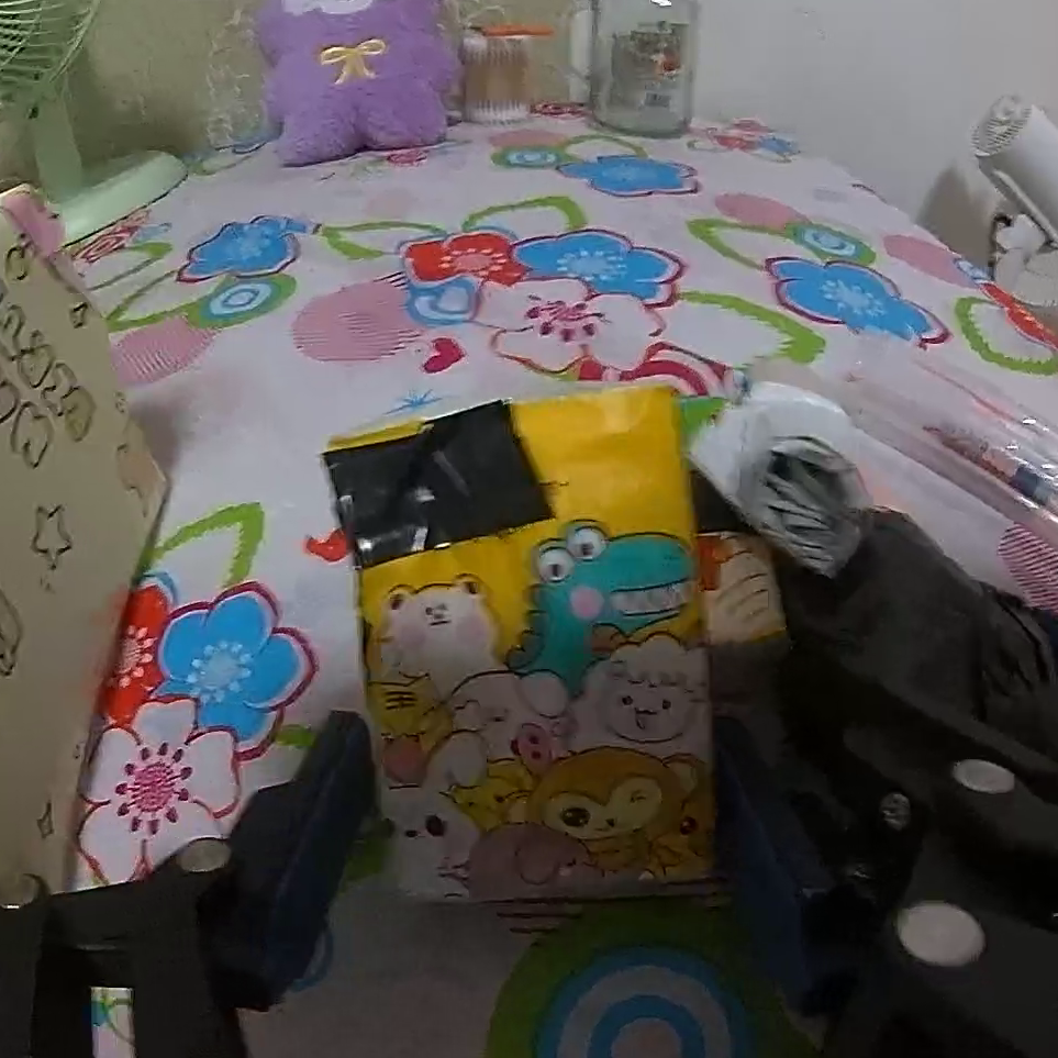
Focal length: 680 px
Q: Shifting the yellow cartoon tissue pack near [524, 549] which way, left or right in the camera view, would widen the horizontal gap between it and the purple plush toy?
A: right
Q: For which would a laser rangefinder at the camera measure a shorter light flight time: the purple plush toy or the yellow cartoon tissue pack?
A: the yellow cartoon tissue pack
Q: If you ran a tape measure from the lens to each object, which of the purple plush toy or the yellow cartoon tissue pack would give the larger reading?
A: the purple plush toy
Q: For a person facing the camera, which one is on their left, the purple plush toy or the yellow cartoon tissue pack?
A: the yellow cartoon tissue pack
